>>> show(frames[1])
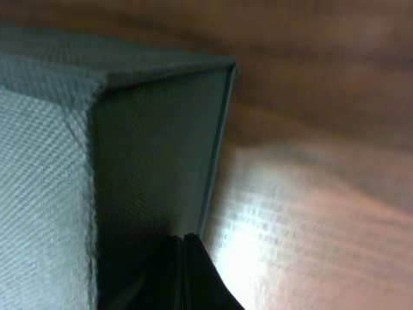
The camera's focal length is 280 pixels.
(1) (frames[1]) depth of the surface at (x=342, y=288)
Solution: The depth is 12.6 cm.
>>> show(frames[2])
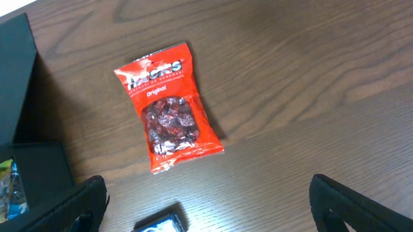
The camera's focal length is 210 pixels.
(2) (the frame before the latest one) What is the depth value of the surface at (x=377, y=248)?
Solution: Around 11.6 cm.
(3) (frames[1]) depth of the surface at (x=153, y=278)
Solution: I'd estimate 6.6 cm.
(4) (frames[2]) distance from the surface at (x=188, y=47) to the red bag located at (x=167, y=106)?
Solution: It's about 10.3 cm.
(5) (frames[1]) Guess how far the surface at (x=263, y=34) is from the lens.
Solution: Somewhere near 10.2 cm.
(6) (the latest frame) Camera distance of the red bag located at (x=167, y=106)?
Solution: Approximately 29.3 cm.
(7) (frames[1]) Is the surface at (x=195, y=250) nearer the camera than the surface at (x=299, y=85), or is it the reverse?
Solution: the surface at (x=195, y=250)
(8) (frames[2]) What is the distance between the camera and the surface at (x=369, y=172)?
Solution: Approximately 28.2 cm.
